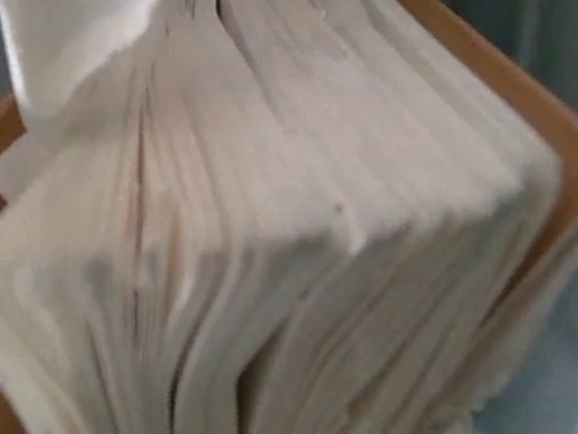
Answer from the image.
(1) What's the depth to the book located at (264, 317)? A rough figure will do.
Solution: 5cm
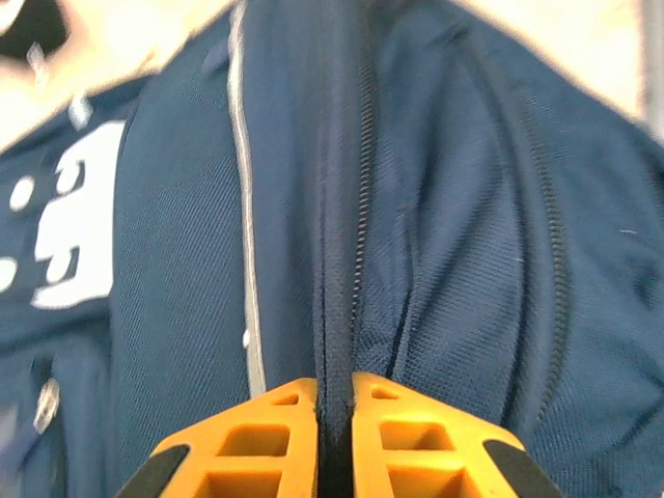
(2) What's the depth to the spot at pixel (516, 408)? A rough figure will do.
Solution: 13cm
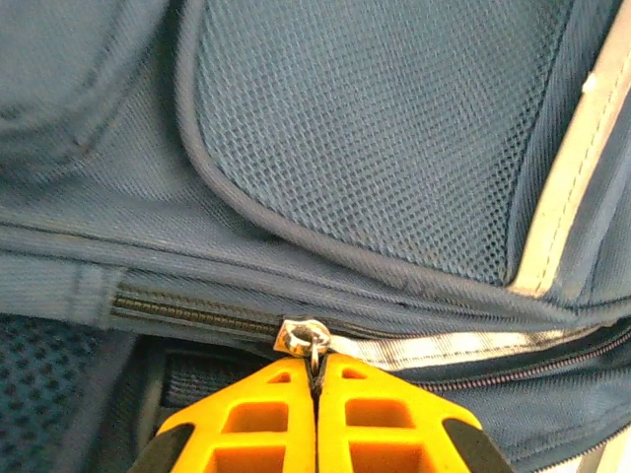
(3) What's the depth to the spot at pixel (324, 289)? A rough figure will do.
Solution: 9cm
